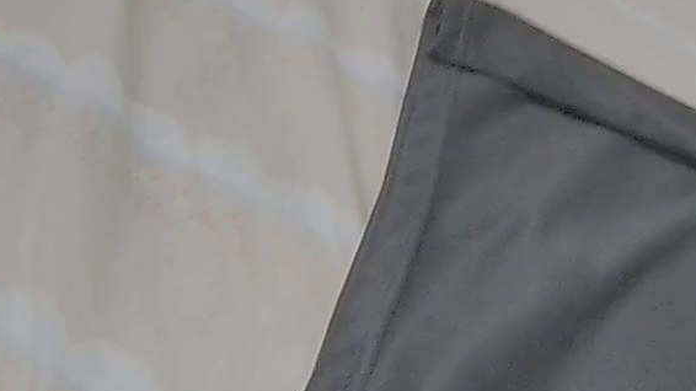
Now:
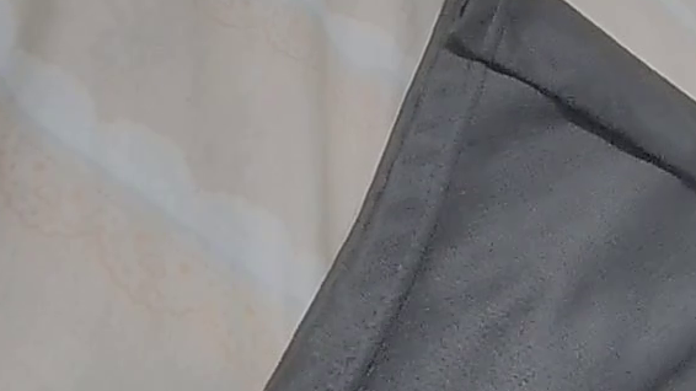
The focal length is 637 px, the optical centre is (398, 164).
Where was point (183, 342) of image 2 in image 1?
[276, 280]
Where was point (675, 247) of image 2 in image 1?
[625, 187]
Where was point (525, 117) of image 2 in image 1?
[495, 103]
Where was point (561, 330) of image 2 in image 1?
[539, 250]
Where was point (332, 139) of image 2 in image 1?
[356, 136]
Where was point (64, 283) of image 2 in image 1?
[189, 250]
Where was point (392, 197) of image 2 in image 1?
[405, 170]
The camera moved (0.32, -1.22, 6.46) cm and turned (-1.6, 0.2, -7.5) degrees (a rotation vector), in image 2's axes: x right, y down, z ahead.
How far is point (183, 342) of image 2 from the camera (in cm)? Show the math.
Same point in image 1: (276, 280)
Lens distortion: too large to triangulate
Depth by eye ≈ 12.7 cm
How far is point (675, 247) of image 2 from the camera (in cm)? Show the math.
Same point in image 1: (625, 187)
Lens distortion: too large to triangulate
Depth by eye ≈ 19.7 cm
